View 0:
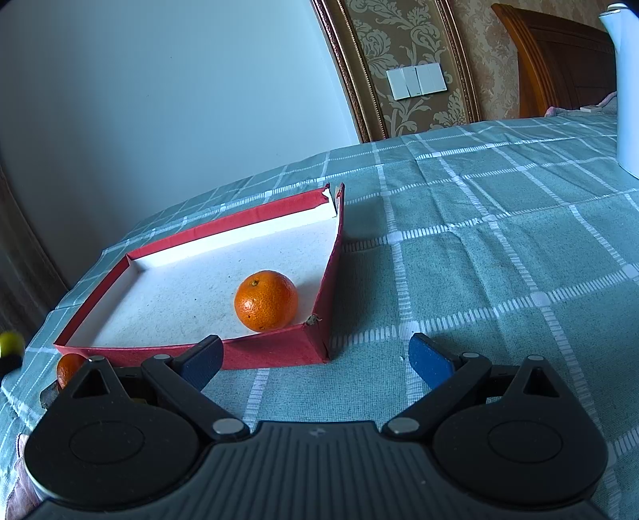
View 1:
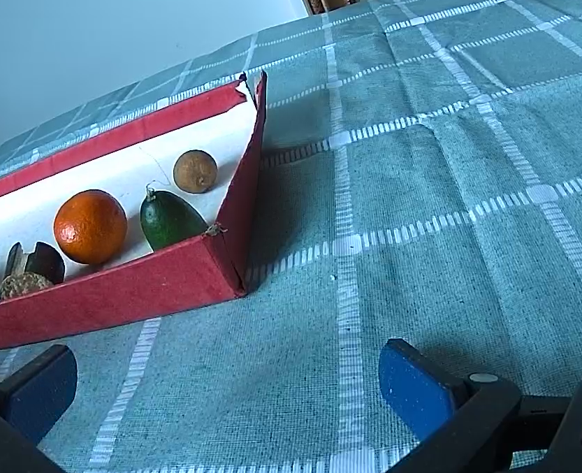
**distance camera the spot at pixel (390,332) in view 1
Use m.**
around 0.180 m

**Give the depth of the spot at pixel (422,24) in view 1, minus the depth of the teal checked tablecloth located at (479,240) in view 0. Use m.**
0.232 m

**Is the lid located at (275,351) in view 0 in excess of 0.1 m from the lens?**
yep

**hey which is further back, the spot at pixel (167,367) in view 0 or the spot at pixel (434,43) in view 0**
the spot at pixel (434,43) in view 0

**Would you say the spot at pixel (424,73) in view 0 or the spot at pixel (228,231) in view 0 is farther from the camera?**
the spot at pixel (424,73) in view 0

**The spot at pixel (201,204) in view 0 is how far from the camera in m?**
around 0.599 m

